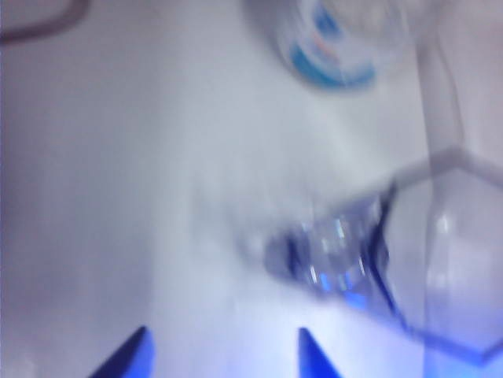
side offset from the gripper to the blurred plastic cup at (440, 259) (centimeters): right by 13.6
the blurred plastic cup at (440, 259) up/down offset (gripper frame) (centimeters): down by 8.5
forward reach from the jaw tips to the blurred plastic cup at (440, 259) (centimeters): 13.3
